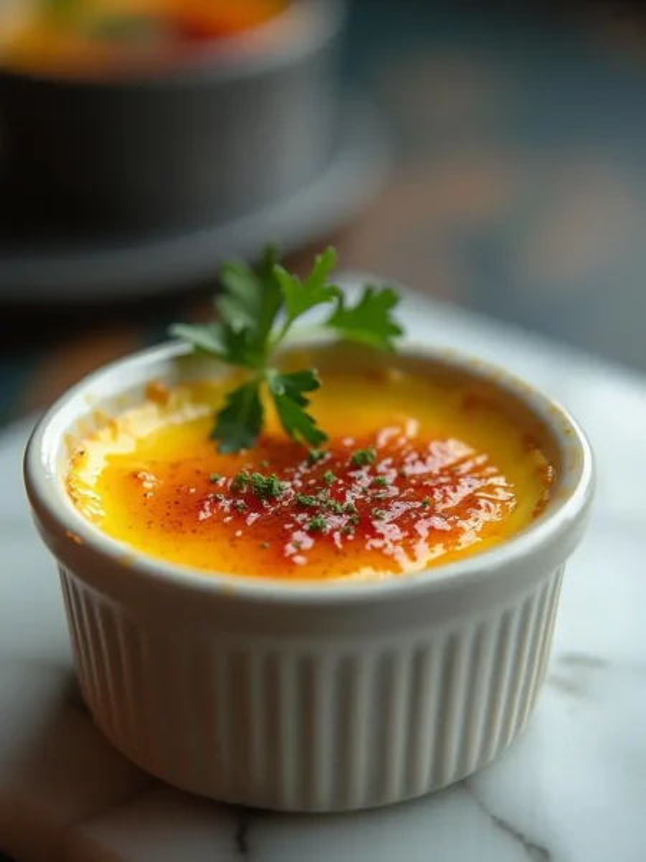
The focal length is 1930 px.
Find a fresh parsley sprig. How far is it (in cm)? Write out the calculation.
Pixel: (269, 328)
Opposite edges: (211, 434), (335, 253)
Size in the image = sqrt((335 - 211)**2 + (434 - 253)**2) = 219 px
True size ~ 3.9 cm
Distance from the camera = focal length * true size / size in the image = 1930 * 3.9 / 219 = 34.4 cm
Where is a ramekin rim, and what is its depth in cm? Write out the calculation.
Pixel: (316, 589)
Opposite edges: (32, 507), (592, 494)
Size in the image = sqrt((592 - 32)**2 + (507 - 494)**2) = 560 px
True size ~ 8.3 cm
Distance from the camera = focal length * true size / size in the image = 1930 * 8.3 / 560 = 28.6 cm
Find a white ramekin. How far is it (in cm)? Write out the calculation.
Pixel: (309, 641)
Opposite edges: (68, 615), (546, 645)
Size in the image = sqrt((546 - 68)**2 + (645 - 615)**2) = 479 px
True size ~ 7.2 cm
Distance from the camera = focal length * true size / size in the image = 1930 * 7.2 / 479 = 29.0 cm
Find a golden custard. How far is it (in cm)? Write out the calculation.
Pixel: (326, 497)
Opposite edges: (72, 489), (550, 476)
Size in the image = sqrt((550 - 72)**2 + (489 - 476)**2) = 478 px
True size ~ 7.9 cm
Distance from the camera = focal length * true size / size in the image = 1930 * 7.9 / 478 = 31.9 cm
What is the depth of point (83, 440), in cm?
32.6
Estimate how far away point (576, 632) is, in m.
0.333
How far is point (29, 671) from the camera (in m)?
0.322
